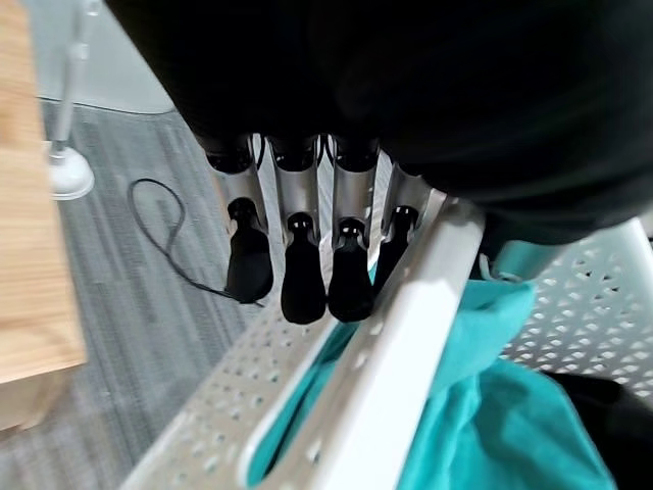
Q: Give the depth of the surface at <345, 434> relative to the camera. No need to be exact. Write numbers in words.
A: six centimetres
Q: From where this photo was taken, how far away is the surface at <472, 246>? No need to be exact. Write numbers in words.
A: nine centimetres
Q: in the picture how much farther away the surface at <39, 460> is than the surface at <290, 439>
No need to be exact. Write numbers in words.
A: thirty-one centimetres
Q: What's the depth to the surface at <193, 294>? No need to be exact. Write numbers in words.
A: seventy-four centimetres
